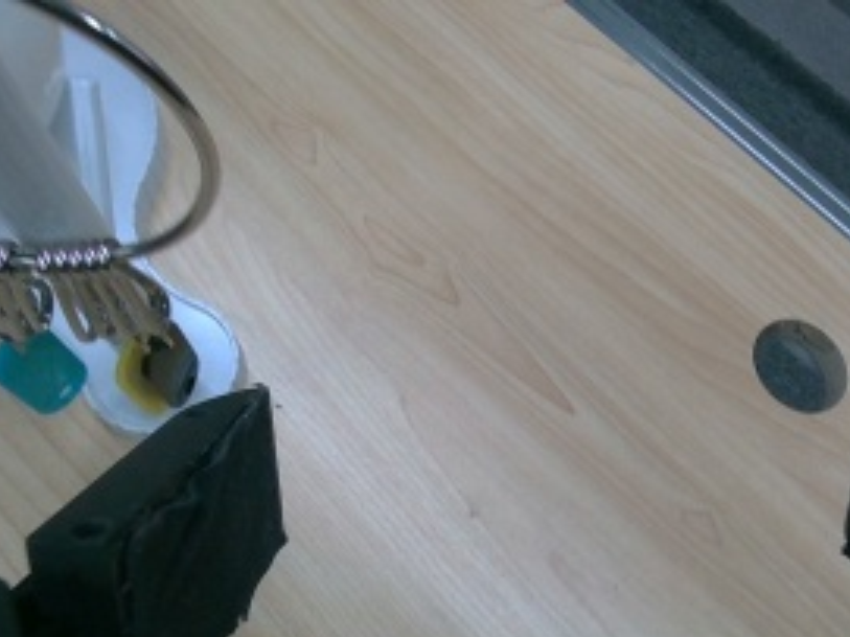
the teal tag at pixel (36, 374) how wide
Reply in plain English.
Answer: Just about 1.1 inches.
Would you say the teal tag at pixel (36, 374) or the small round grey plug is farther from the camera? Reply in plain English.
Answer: The small round grey plug is deeper.
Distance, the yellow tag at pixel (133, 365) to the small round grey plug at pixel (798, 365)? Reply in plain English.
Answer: Somewhere around 11.3 inches.
